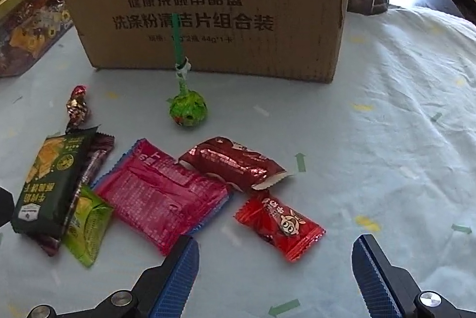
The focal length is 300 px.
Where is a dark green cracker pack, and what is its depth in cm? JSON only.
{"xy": [53, 184], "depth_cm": 15.2}
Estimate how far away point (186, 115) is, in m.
0.191
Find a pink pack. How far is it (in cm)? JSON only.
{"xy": [160, 193], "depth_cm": 15.7}
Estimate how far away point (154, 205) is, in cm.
15.3
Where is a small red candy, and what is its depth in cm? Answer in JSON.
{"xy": [279, 222], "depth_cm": 14.9}
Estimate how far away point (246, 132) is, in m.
0.202
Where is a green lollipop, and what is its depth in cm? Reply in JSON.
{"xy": [187, 108], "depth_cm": 19.0}
